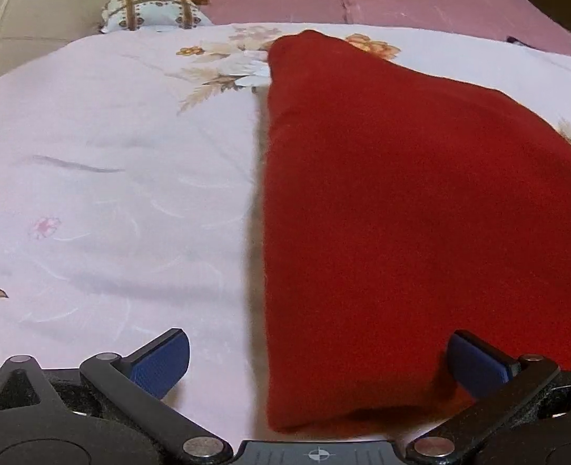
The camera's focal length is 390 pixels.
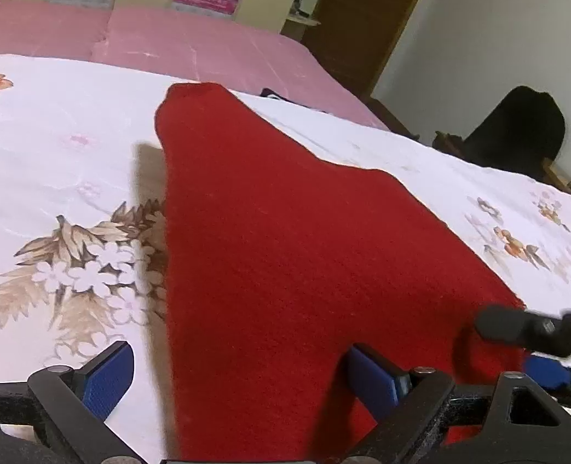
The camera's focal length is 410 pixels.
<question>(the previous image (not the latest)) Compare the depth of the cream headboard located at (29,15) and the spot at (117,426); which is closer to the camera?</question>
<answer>The spot at (117,426)</answer>
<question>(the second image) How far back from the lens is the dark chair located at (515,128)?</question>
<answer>212.0 cm</answer>
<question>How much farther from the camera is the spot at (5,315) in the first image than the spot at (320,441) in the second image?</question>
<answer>7.0 cm</answer>
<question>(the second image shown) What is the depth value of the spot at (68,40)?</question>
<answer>116.6 cm</answer>
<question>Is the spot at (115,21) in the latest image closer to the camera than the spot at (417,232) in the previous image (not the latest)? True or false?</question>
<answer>False</answer>
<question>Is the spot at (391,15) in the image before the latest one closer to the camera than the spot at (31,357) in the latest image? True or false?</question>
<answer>False</answer>
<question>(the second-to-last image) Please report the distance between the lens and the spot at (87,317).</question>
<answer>20.1 cm</answer>
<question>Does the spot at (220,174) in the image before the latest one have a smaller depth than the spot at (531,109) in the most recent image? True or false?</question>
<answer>True</answer>
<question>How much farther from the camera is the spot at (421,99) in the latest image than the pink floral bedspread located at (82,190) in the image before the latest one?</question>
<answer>281.5 cm</answer>
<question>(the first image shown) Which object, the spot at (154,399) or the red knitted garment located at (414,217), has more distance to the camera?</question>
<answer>The red knitted garment located at (414,217)</answer>
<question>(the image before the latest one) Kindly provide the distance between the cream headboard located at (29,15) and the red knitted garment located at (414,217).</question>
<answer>129.0 cm</answer>
